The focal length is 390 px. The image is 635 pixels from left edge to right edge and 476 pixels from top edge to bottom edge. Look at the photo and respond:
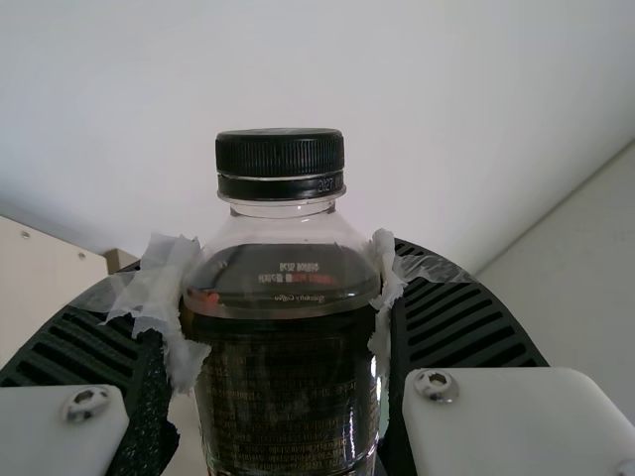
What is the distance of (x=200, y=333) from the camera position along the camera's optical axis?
0.096 metres

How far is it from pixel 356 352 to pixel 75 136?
23.27 inches

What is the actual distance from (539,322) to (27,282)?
1.351m

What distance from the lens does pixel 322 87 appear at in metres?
0.580

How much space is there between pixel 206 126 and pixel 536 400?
0.585m

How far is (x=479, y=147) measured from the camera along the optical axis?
801 millimetres

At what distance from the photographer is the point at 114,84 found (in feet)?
1.605

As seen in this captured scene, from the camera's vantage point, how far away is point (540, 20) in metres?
0.595

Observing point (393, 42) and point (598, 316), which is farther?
point (598, 316)

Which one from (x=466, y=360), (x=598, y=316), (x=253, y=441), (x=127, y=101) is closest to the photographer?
(x=466, y=360)

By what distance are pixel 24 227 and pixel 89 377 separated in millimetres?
696

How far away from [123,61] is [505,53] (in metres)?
0.570

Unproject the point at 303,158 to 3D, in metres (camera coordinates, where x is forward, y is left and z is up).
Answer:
(0.100, 0.004, 0.019)

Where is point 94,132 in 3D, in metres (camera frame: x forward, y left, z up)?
(0.546, 0.317, 0.142)

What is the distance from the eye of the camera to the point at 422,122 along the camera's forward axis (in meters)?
0.698

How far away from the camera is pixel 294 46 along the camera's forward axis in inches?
20.12

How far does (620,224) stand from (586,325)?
31.1 centimetres

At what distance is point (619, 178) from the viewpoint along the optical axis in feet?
3.397

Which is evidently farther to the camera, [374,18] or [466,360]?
[374,18]

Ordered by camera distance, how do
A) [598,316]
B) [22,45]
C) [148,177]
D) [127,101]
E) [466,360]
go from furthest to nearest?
[598,316], [148,177], [127,101], [22,45], [466,360]

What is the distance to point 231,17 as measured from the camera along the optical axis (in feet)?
1.498

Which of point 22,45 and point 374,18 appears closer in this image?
point 22,45

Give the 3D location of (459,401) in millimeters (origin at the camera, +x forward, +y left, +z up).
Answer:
(64, -24, -28)
